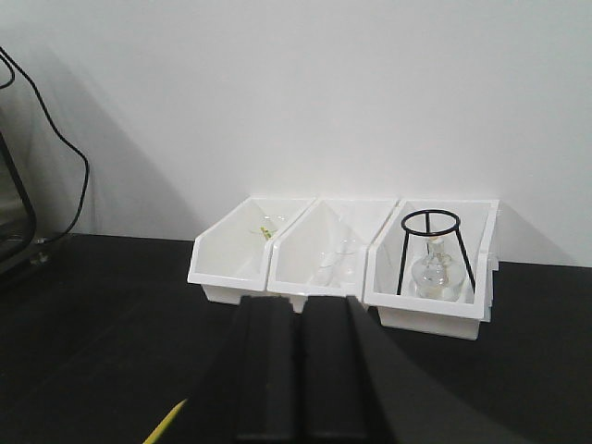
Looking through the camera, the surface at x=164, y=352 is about 70 centimeters away.
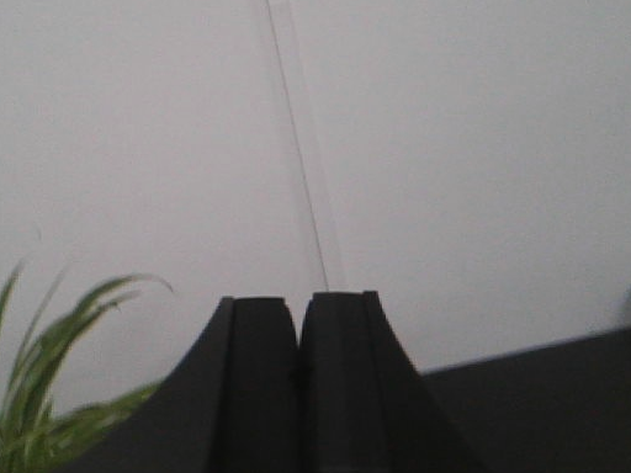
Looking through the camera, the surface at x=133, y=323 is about 83 centimeters away.
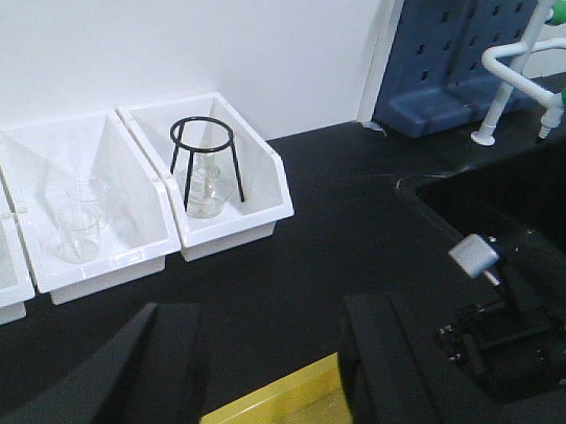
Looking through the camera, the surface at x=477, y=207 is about 98 centimeters away.
